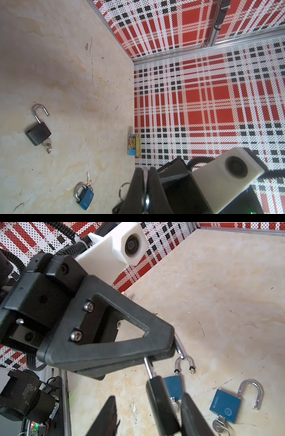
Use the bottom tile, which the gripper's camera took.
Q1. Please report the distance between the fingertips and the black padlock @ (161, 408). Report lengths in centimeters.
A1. About 1.5 centimeters

